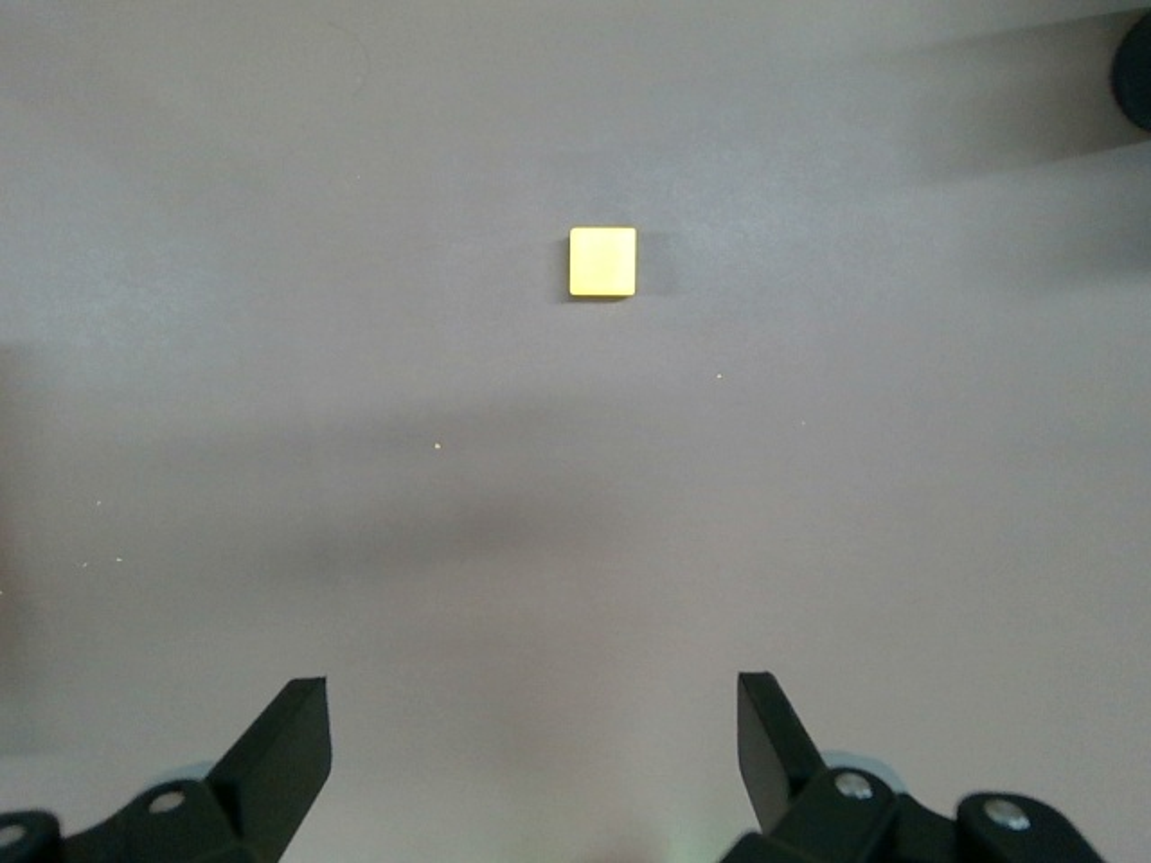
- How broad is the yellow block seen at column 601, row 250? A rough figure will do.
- about 0.05 m
